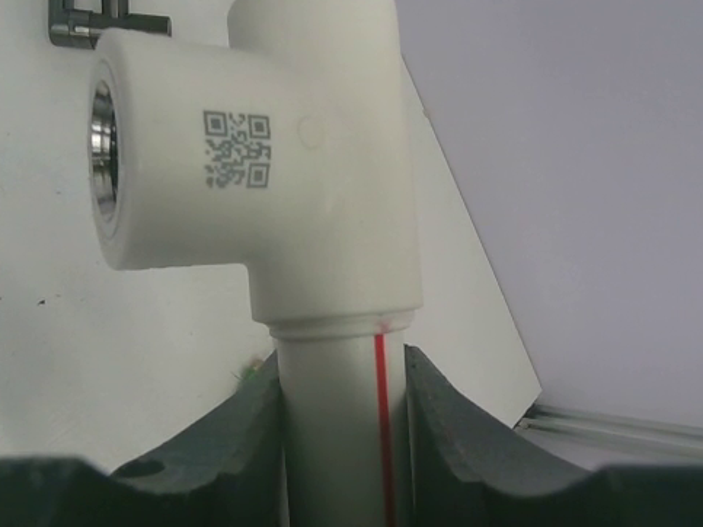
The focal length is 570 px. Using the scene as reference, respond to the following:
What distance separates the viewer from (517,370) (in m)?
0.753

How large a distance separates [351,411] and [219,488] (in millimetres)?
50

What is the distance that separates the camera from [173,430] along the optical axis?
0.469 meters

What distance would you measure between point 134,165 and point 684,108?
0.522 metres

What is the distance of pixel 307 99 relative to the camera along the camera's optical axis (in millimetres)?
98

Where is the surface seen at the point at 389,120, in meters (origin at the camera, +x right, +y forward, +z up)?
(0.007, 0.105, 0.026)

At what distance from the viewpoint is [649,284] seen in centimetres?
58.9

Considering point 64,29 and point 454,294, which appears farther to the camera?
point 454,294

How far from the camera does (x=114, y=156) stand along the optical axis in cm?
9.4

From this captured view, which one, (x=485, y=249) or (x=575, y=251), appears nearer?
(x=575, y=251)

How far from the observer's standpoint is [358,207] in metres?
0.101

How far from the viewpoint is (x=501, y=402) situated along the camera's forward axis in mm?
729

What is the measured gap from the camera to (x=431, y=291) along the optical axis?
66.8cm

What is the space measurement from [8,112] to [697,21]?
52.7 centimetres

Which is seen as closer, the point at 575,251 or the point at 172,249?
the point at 172,249

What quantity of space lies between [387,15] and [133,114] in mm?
53

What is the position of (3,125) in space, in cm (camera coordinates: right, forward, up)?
(-25.2, 41.4, 9.9)

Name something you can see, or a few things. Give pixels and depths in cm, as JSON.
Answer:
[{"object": "tee fitting", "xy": [283, 153], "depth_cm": 9.2}]
